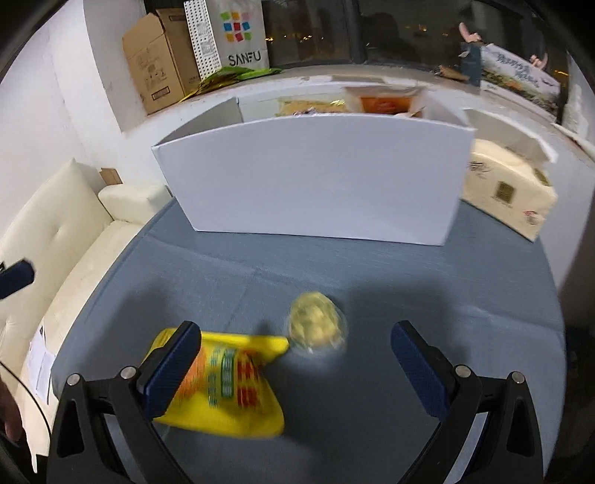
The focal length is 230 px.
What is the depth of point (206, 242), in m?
0.247
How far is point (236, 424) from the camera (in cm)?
10.5
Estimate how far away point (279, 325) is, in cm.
17.0
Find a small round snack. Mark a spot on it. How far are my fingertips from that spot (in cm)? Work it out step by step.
Where the fingertips would meet: pixel (294, 320), depth ≈ 12.9 cm
Small round snack: pixel (316, 322), depth ≈ 15.2 cm
Ahead = object depth - fingertip depth = 15.2 - 12.9 = 2.3 cm
Right of the fingertips ≈ 1.5 cm
Down from the fingertips ≈ 0.8 cm
Straight-line distance = √(ahead² + right² + down²) = √(2.3² + 1.5² + 0.8²) = 2.9 cm
